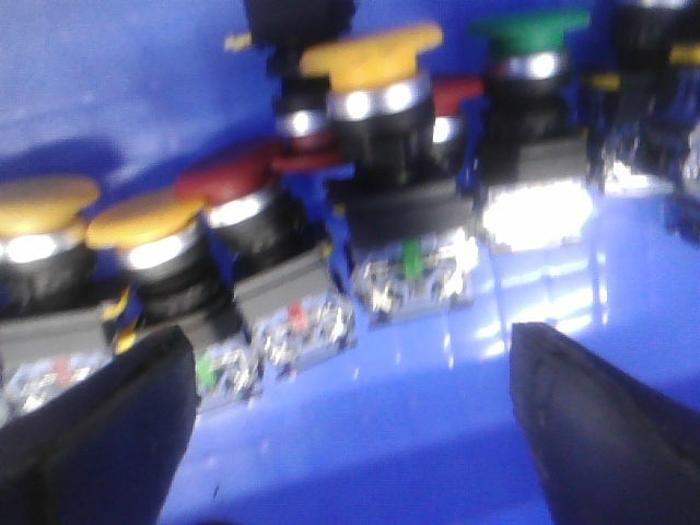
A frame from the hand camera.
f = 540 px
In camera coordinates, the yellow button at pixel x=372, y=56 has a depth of 5.5 inches.
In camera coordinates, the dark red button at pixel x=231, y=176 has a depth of 6.6 inches.
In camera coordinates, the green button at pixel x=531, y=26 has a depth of 6.3 inches.
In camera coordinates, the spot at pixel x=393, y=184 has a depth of 6.1 inches.
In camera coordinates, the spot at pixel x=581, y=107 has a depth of 7.6 inches.
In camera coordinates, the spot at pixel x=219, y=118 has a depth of 7.3 inches.
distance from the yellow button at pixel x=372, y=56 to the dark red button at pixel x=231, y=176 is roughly 2.3 inches
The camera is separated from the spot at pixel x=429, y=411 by 8.8 inches.
